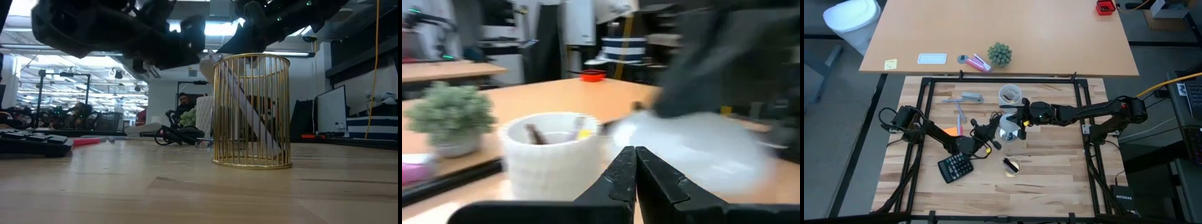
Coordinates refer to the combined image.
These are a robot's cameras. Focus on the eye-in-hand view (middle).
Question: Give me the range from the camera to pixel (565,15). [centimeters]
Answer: About 409 centimeters

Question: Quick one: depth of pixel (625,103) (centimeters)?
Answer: About 85 centimeters

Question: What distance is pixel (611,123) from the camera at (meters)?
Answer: About 0.64 meters

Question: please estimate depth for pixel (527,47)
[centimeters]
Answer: About 175 centimeters

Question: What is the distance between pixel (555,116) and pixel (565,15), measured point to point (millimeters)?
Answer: About 4150 millimeters

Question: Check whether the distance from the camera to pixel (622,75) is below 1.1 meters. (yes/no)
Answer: No

